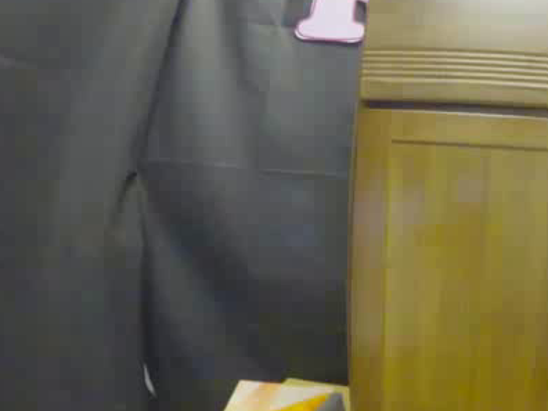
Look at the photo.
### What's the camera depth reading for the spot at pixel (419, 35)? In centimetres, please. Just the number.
41.9

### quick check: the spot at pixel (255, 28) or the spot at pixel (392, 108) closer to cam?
spot at pixel (392, 108)

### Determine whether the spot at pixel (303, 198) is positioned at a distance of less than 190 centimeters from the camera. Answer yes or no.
yes

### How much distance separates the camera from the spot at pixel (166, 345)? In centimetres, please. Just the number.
106.0

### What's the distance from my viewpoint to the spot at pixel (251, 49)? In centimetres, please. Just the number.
107.4

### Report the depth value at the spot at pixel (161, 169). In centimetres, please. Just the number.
106.8

